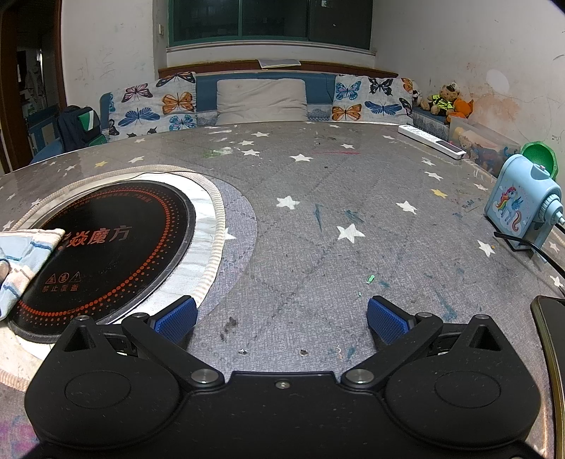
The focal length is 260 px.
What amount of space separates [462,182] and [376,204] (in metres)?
0.195

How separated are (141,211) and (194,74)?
1605mm

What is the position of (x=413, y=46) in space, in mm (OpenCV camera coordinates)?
(1097, -1605, 1610)

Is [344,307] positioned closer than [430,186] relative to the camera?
Yes

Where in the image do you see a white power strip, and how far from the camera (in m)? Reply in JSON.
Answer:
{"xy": [430, 141], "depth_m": 0.447}

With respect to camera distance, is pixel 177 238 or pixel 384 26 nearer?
pixel 177 238

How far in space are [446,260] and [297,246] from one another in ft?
0.422

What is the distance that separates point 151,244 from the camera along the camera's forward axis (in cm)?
20.5

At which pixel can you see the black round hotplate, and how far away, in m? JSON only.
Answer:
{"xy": [105, 247], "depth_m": 0.199}

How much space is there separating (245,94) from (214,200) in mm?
1539

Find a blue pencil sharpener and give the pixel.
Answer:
(522, 208)

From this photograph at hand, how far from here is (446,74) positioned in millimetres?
1401

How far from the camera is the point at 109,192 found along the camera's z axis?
0.910ft

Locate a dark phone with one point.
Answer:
(551, 339)

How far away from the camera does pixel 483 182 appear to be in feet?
1.143

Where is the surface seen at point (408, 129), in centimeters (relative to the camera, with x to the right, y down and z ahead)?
(27.1, -23.5, 50.0)

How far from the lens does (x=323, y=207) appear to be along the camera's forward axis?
0.249 metres

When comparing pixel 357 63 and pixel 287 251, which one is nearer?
pixel 287 251

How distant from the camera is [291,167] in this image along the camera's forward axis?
322 millimetres

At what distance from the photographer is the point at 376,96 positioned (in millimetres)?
1601

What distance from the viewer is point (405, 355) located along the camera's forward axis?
0.062m
